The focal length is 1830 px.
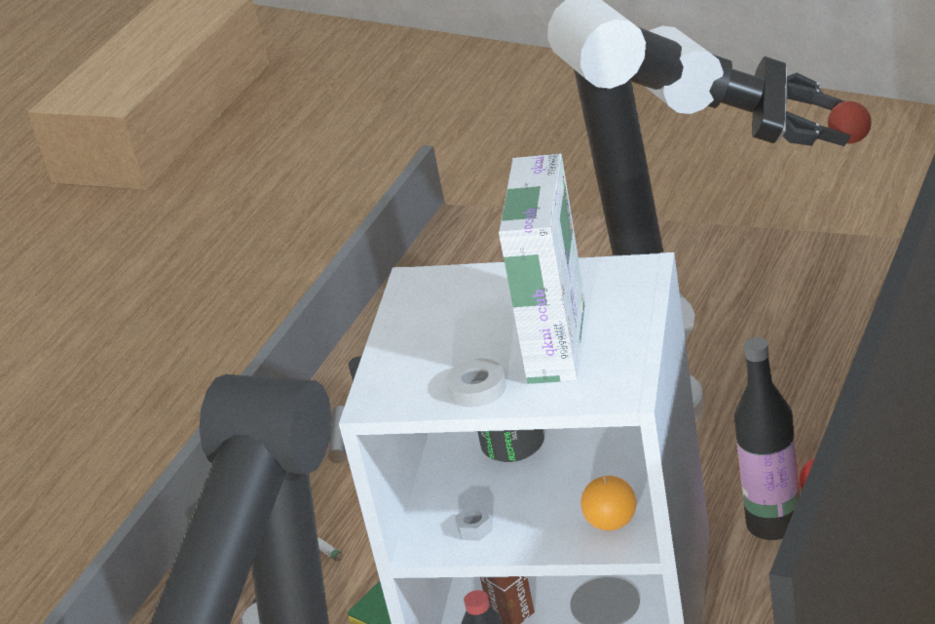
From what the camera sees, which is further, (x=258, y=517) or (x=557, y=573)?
(x=557, y=573)

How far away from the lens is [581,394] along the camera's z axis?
205.1 centimetres

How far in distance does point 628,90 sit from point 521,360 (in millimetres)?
480

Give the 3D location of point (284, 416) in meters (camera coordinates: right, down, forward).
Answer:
(-0.194, 0.111, 1.941)

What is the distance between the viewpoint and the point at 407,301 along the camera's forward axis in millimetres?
2268

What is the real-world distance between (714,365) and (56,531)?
1.627 m

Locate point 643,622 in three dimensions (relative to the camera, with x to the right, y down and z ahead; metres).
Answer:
(0.227, 0.401, 2.367)

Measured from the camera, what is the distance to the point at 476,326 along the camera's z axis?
2198 millimetres

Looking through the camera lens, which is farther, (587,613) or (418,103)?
(418,103)

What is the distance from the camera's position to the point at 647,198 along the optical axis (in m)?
2.510

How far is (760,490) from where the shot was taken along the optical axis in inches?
95.79

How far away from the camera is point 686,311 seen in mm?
2607

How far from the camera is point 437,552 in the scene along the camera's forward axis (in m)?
2.210

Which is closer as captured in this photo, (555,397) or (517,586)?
(555,397)

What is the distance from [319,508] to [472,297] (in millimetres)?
587

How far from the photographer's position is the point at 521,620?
94.52 inches

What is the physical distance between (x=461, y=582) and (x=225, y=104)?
3049 millimetres

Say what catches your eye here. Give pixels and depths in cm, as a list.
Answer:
- coaster (605, 602): 240.4 cm
- nut (476, 521): 224.0 cm
